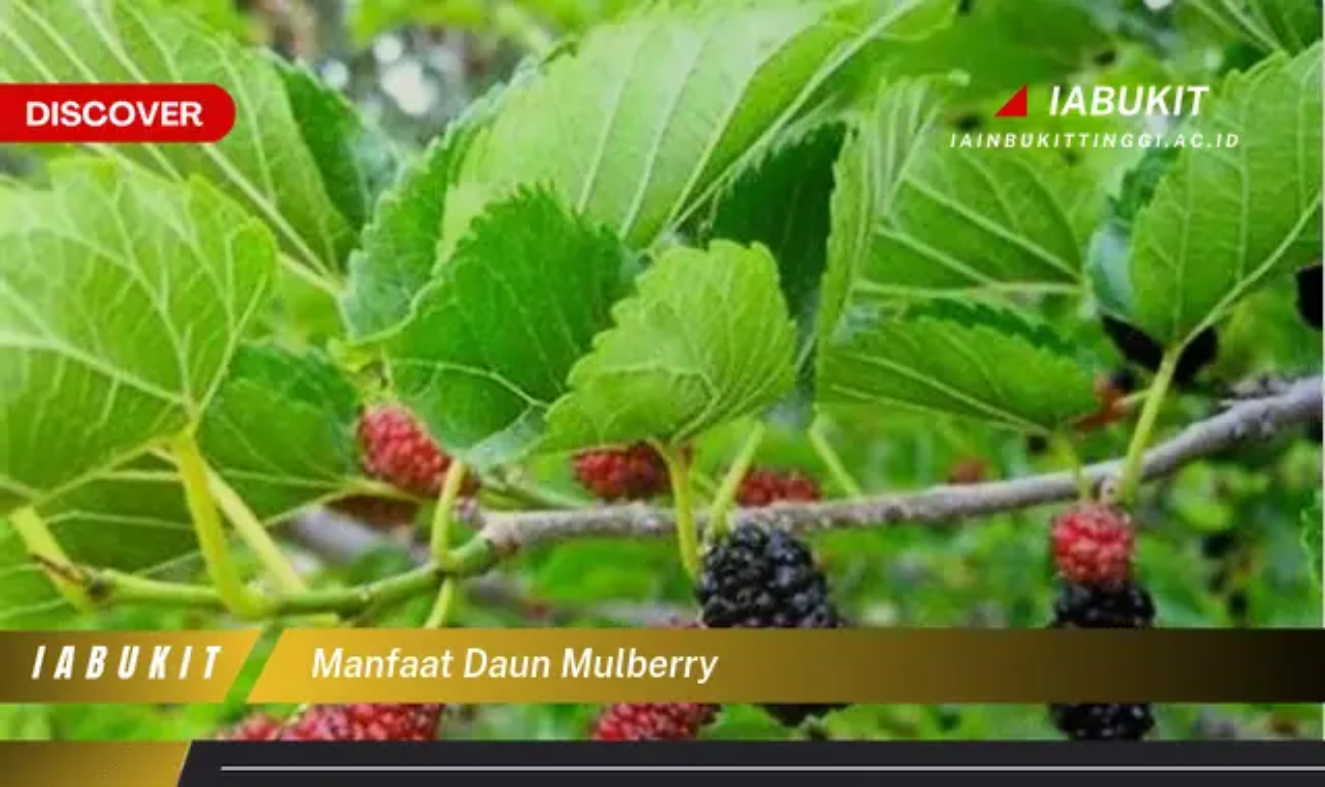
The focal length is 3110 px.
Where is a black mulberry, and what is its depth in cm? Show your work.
Position in the image: (767, 593)
Endpoints: (735, 529), (827, 711)
Span in pixels = sqrt((827 - 735)**2 + (711 - 529)**2) = 204 px
True span ~ 2.6 cm
Distance from the camera = focal length * true span / span in pixels = 3110 * 2.6 / 204 = 39.6 cm
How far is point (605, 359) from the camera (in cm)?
34.8
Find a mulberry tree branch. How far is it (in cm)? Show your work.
Position in the image: (928, 502)
Endpoints: (493, 545), (1319, 415)
Span in pixels = sqrt((1319 - 493)**2 + (545 - 415)**2) = 836 px
True span ~ 11.4 cm
Distance from the camera = focal length * true span / span in pixels = 3110 * 11.4 / 836 = 42.4 cm
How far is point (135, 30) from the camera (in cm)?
38.4
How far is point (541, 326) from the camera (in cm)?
35.5
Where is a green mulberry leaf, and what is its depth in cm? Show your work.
Position in the image: (508, 326)
Endpoints: (435, 435), (576, 218)
Span in pixels = sqrt((576 - 435)**2 + (435 - 218)**2) = 259 px
True span ~ 2.9 cm
Distance from the camera = focal length * true span / span in pixels = 3110 * 2.9 / 259 = 34.8 cm
